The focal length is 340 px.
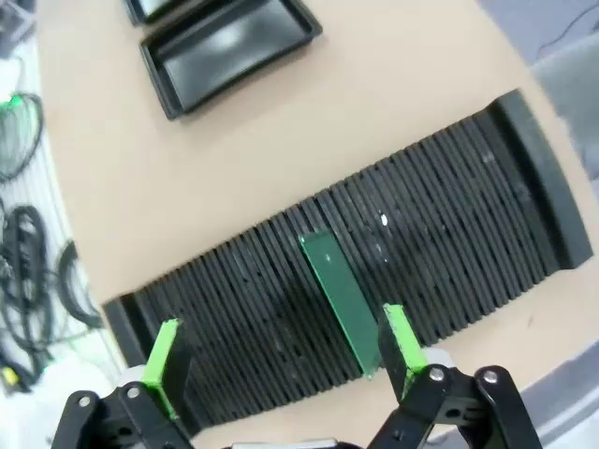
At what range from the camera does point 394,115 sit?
31.9 centimetres

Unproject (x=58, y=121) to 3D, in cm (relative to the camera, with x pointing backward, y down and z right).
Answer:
(-40.1, -16.9, -36.8)

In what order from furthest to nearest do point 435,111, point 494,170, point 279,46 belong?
point 279,46
point 435,111
point 494,170

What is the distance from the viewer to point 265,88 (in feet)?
1.127

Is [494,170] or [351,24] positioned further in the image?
[351,24]

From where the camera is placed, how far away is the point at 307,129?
1.097ft

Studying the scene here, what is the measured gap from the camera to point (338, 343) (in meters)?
0.307

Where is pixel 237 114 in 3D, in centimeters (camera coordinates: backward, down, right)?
(-34.8, -12.8, -6.9)

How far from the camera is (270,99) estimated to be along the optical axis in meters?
0.342

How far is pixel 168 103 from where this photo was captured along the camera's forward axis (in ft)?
1.086

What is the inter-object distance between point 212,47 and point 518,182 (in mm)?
366

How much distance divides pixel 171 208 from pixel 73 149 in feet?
0.658

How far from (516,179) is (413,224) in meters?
0.114

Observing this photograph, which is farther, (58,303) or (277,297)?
(58,303)

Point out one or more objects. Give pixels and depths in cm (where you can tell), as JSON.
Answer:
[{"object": "rack", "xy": [449, 235], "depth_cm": 29.1}, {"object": "BCB", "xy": [339, 301]}]

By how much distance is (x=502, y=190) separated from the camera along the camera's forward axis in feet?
0.913

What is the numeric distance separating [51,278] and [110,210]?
0.358 m

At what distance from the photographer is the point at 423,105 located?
0.314 m
